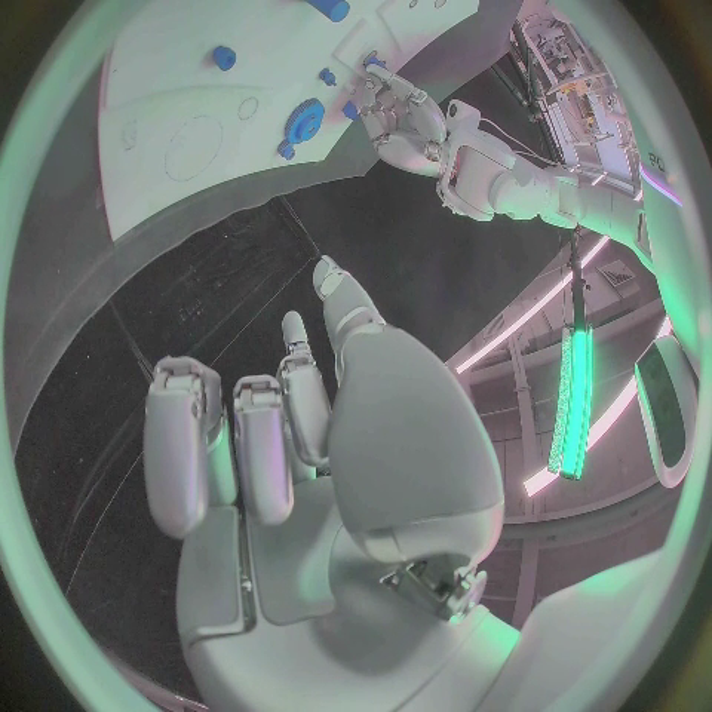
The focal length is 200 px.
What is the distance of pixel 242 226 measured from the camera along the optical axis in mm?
698

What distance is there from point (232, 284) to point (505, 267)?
1548mm

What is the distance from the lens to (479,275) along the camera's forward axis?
1.078 metres

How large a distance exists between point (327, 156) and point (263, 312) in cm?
57.0

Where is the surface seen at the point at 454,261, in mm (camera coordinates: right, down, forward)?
(630, -452, 1054)

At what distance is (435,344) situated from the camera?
130.2 cm

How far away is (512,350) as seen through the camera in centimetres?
234.3

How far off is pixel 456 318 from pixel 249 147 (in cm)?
133.2

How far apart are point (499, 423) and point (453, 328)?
2.051 meters

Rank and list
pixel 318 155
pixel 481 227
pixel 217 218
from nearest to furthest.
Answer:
1. pixel 217 218
2. pixel 318 155
3. pixel 481 227

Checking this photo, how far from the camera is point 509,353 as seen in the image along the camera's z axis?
8.026 ft

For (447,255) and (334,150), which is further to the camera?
(447,255)

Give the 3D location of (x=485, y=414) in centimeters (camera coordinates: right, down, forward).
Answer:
(201.0, 69.3, 250.5)

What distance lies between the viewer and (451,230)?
0.970 meters

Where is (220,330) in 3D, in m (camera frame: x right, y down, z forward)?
(-0.496, -0.080, 0.673)

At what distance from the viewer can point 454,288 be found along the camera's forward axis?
3.703 feet

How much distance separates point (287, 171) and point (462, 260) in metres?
1.111

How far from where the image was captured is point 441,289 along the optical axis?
1.139m

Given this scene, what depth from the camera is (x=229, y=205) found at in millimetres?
244

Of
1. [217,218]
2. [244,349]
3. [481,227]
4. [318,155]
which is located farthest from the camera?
[481,227]

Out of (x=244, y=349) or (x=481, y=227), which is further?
(x=481, y=227)

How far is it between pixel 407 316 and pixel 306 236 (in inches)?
28.03
